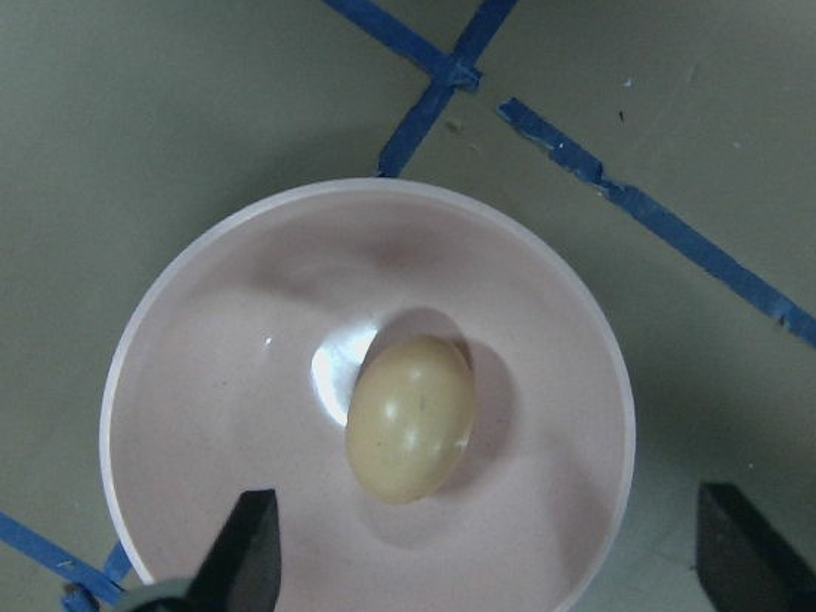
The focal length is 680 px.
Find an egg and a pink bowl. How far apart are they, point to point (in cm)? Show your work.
Egg: at (411, 416), depth ≈ 21.7 cm
Pink bowl: at (243, 349), depth ≈ 23.4 cm
Difference across the image ≈ 6.1 cm
Depth difference = 23.4 - 21.7 = 1.7 cm
Straight-line distance = √(difference across the image² + depth difference²) = √(6.1² + 1.7²) = 6.3 cm
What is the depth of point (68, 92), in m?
0.239
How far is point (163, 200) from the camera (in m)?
0.244
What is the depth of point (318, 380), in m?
0.247
